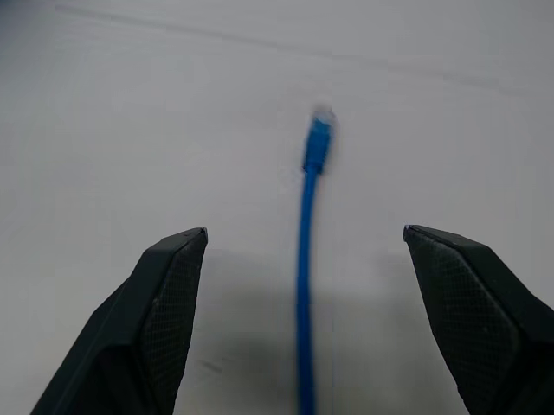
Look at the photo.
Estimate the camera's range to pixel (187, 256).
a: 17 cm b: 8 cm
b: 8 cm
Estimate the camera's range to pixel (271, 390).
a: 6 cm b: 10 cm
b: 10 cm
how far away is pixel (451, 351) from the camera in this shot
a: 14 cm b: 8 cm c: 4 cm
b: 8 cm
How far would I have to move to get from pixel (271, 390) to pixel (187, 256) in a straight line?
a: 5 cm b: 2 cm c: 1 cm
a: 5 cm
What is the distance between the camera and pixel (337, 307)?
a: 11 cm b: 3 cm c: 7 cm d: 5 cm
a: 11 cm
Looking at this photo, what's the depth of pixel (476, 249)?
a: 8 cm b: 4 cm
a: 8 cm
How far from pixel (75, 360) is pixel (476, 249)?
a: 1 cm b: 2 cm c: 4 cm d: 8 cm
d: 8 cm
